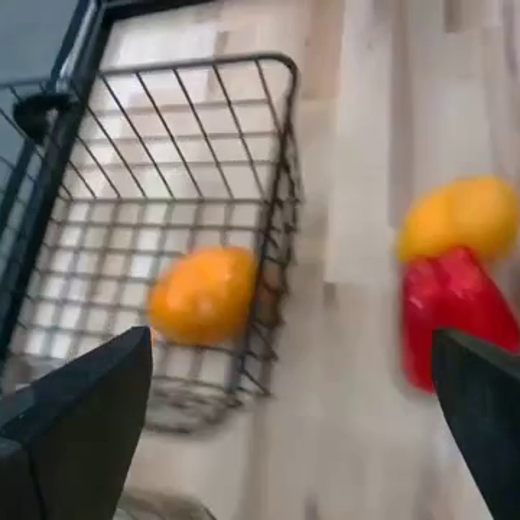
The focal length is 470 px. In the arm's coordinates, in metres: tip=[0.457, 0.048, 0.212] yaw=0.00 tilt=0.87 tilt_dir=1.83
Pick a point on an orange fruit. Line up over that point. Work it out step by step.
Orange fruit: pixel (200, 295)
Going straight down, the gripper lands at: (368, 446)
Gap right in the picture: about -0.091 m
Gap up in the picture: about 0.089 m
Picture right, in the arm's axes = (cos(yaw), sin(yaw)) = (cos(0.00), sin(0.00)) = (1.000, 0.000)
Picture up, in the arm's axes = (-sin(yaw), cos(yaw)) = (0.000, 1.000)
Move = gap right * picture right + gap up * picture up = -0.091 * (1.000, 0.000) + 0.089 * (0.000, 1.000) = (-0.091, 0.089) m
Target = tip + move = (0.457, 0.048) + (-0.091, 0.089) = (0.366, 0.137) m
Length of the move = sqrt((-0.091)^2 + 0.089^2) = 0.127 m
Lined up to begin with (within 0.02 m)? 0.127 >= 0.02, so no
